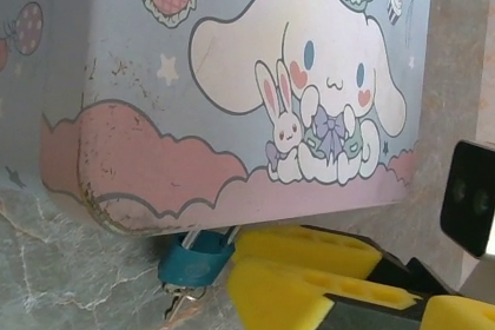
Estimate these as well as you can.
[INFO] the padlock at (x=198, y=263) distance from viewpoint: 0.174 meters
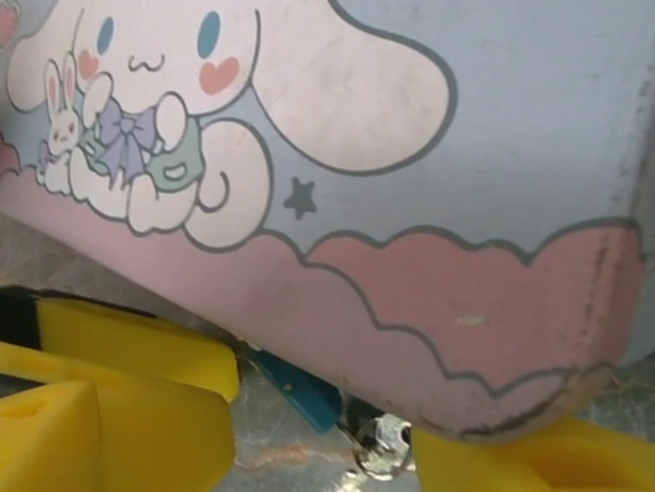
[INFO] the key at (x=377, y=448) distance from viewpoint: 0.146 meters
